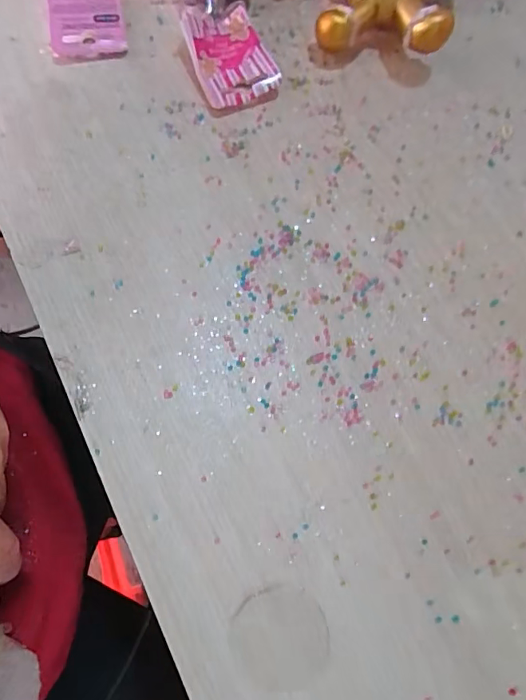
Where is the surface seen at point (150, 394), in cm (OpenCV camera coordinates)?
(-5.9, 2.4, 24.0)

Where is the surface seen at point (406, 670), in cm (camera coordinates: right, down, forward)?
(6.3, 14.5, 21.4)

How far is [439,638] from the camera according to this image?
221 millimetres

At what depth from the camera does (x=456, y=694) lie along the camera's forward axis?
0.701 ft

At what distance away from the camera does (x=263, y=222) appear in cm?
28.9

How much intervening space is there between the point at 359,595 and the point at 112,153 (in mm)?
275

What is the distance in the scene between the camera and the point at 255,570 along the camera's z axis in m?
0.217

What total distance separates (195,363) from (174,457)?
0.165 ft

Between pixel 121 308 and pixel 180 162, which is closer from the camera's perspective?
pixel 121 308

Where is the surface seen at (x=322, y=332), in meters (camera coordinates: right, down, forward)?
(0.029, -0.007, 0.270)

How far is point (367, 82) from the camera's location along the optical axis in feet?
1.122

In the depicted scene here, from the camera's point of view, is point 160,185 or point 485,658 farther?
point 160,185

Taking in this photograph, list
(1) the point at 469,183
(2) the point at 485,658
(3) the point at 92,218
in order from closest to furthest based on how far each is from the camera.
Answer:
(2) the point at 485,658 → (3) the point at 92,218 → (1) the point at 469,183

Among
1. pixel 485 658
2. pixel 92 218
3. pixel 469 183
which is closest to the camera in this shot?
pixel 485 658

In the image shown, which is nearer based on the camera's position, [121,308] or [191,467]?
[191,467]

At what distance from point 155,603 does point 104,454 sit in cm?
7.4

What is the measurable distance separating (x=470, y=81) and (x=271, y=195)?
0.505ft

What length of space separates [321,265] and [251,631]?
0.634 ft

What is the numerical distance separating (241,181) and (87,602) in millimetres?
376

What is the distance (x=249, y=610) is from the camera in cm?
21.0

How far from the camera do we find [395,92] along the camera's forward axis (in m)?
0.342

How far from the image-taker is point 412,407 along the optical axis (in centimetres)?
26.3

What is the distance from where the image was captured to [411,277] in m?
0.291
